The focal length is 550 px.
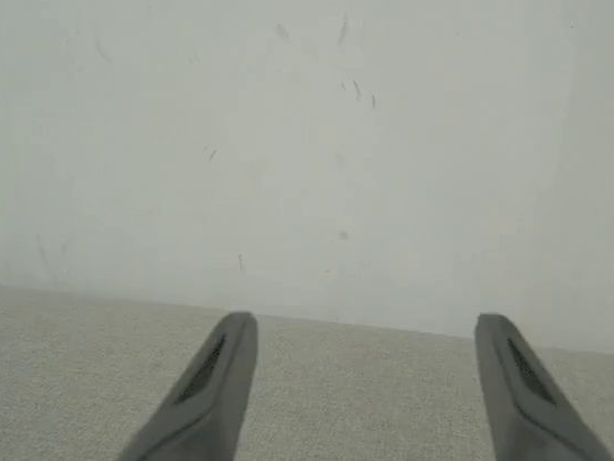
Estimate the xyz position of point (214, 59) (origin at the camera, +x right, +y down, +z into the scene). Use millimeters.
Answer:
(-96, -179, 629)

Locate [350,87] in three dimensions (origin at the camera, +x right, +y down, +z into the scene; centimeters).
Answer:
(4.7, -14.8, 59.9)

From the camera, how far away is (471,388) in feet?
1.27

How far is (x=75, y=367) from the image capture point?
41.1 centimetres

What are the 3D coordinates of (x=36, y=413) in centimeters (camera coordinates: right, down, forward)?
(-16.9, 11.5, 35.3)

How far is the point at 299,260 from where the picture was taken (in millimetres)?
666

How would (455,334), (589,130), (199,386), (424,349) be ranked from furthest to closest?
(455,334) → (589,130) → (424,349) → (199,386)

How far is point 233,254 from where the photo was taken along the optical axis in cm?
68.4

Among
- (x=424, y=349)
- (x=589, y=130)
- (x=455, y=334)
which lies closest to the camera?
(x=424, y=349)

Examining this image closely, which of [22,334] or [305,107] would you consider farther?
[305,107]

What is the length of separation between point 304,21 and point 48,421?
1.447 ft

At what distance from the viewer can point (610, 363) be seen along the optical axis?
43.6 centimetres

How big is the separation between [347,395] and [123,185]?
17.09 inches

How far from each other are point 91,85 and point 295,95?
23.6 cm

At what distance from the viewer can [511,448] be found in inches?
3.19

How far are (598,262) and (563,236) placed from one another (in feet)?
0.17

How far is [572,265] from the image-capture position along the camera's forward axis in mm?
586

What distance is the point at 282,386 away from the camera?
386 millimetres

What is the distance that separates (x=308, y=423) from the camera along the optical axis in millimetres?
344

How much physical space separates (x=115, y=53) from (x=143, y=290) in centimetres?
27.8

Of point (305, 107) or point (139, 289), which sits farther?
point (139, 289)

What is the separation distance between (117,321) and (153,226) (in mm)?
222

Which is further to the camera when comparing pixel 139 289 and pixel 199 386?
pixel 139 289
